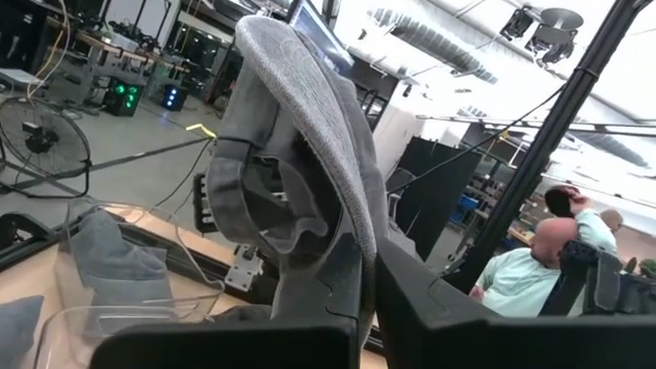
Which of these two is further from the camera: the surface at <379, 294>, the hat at <295, 175>?
the hat at <295, 175>
Which of these two is further from the camera: the surface at <566, 174>, the surface at <644, 23>?
the surface at <566, 174>
Which of these two is further from the camera: the surface at <76, 110>, the surface at <323, 33>?
the surface at <76, 110>
Which of these two is further from the camera: the surface at <201, 84>, the surface at <131, 77>?
the surface at <201, 84>
Give me the direct distance from the hat at <295, 175> to the surface at <323, 33>. No need to be exact.
1.2 meters
Can you estimate how far the surface at <201, 84> is from the surface at <566, 174>? No need to be exact.
5.6 meters
